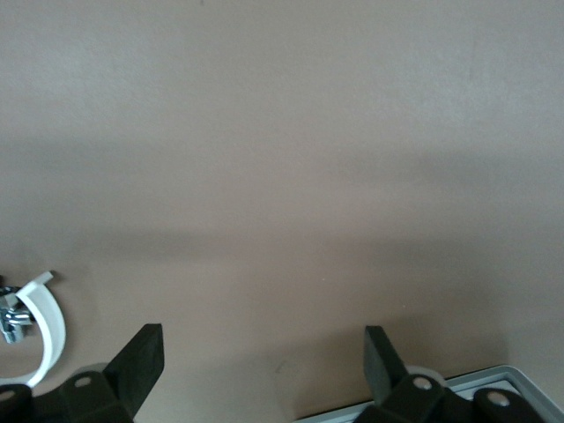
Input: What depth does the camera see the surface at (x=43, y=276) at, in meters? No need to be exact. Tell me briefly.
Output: The surface at (x=43, y=276) lies at roughly 0.35 m from the camera.
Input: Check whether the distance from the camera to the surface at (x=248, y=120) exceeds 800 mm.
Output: no
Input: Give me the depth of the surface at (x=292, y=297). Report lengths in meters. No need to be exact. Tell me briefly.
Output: The surface at (x=292, y=297) is at a depth of 0.37 m.
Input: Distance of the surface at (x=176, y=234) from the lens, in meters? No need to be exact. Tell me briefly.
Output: From where the picture was taken, the surface at (x=176, y=234) is about 0.35 m away.
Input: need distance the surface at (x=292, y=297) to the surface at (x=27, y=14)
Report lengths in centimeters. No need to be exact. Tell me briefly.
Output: The distance from the surface at (x=292, y=297) to the surface at (x=27, y=14) is 35 cm.
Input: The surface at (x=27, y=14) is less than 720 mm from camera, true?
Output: yes
